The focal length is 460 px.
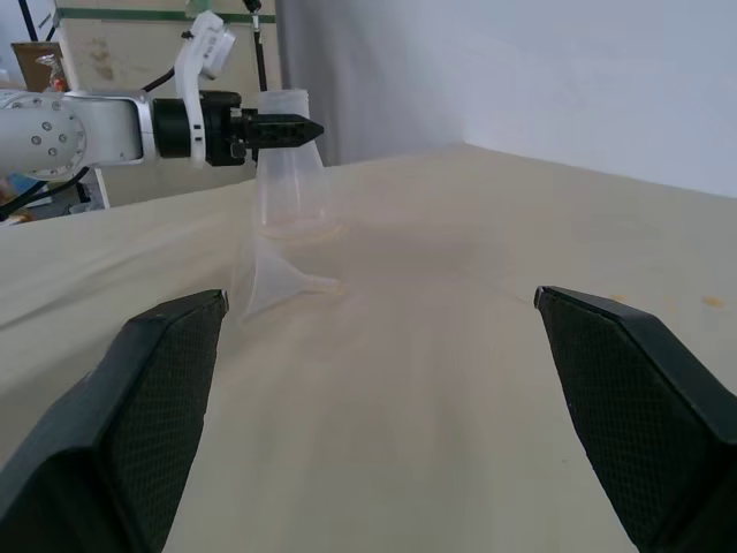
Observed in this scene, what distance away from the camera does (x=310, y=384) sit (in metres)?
0.26

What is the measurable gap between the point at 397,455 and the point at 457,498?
0.04 m

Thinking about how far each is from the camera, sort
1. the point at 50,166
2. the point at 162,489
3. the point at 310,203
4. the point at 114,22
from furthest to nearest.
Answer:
the point at 114,22 → the point at 310,203 → the point at 50,166 → the point at 162,489

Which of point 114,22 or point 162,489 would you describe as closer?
point 162,489

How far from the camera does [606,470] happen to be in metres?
0.07

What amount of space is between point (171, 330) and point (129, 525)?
0.091 ft

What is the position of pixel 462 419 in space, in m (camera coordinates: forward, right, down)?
(0.225, 0.049, 0.071)

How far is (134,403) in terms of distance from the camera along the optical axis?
6.1cm

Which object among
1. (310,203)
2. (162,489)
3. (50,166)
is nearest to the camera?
(162,489)

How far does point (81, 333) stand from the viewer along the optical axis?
32.6 cm

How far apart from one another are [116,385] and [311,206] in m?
0.41

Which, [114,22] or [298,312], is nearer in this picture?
[298,312]

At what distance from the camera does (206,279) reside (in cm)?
38.1

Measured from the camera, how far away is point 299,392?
0.846ft

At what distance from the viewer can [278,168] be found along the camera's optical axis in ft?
1.39

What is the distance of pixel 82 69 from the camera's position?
1015mm

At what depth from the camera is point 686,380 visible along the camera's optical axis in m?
0.06

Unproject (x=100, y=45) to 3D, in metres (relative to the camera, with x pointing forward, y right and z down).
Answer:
(1.011, -0.590, -0.520)

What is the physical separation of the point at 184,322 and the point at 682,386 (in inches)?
3.02

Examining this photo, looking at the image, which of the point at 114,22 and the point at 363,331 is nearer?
the point at 363,331

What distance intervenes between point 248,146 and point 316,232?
5.07 inches

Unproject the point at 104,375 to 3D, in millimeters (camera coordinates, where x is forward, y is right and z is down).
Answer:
(63, -36, 14)

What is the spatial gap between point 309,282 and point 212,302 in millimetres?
269
